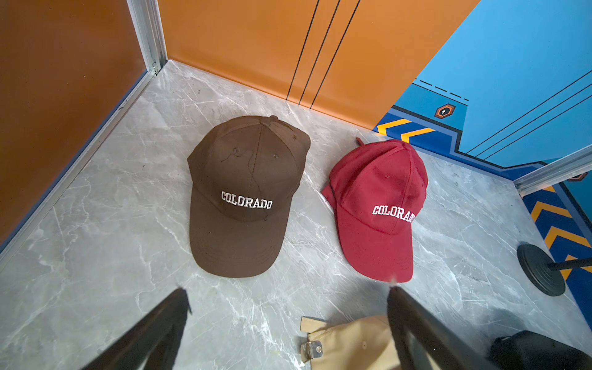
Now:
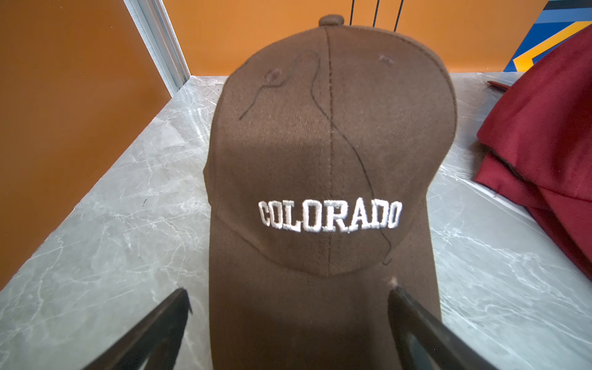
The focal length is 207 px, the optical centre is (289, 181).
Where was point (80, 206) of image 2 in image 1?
[94, 159]
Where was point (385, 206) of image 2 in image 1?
[266, 202]
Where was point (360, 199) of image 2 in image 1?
[257, 198]
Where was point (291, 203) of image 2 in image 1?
[234, 195]
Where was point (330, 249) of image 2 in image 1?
[245, 212]
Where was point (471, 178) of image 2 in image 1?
[320, 191]
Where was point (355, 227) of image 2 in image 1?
[254, 206]
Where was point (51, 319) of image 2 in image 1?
[98, 223]
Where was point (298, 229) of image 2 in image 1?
[235, 204]
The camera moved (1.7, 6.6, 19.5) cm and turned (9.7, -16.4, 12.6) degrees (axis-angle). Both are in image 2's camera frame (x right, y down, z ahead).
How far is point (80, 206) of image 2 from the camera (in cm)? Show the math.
Match in image 1: (94, 159)
Lens distortion: small
Without the rotation = (94, 159) rotated by (-9.7, 16.4, -12.6) degrees = (186, 225)
Disparity in x = 186 − 80 = 106 px
Pixels from centre = 186 − 289 = -103 px
Depth = (focal length × move right − pixels from centre × move ahead) ÷ disparity = (207 × 1.7 − (-103) × 19.5) ÷ 106 = (351.9 − (-2008.5)) ÷ 106 = 2360.4 ÷ 106 = 22.3 cm
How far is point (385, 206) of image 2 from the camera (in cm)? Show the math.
Match in image 1: (266, 202)
Lens distortion: small
Without the rotation = (266, 202) rotated by (-9.7, 16.4, -12.6) degrees = (335, 237)
Disparity in x = 335 − 385 = -50 px
Pixels from centre = 335 − 289 = 46 px
Depth = (focal length × move right − pixels from centre × move ahead) ÷ disparity = (207 × 1.7 − 46 × 19.5) ÷ (-50) = (351.9 − 897) ÷ (-50) = -545.1 ÷ (-50) = 10.9 cm
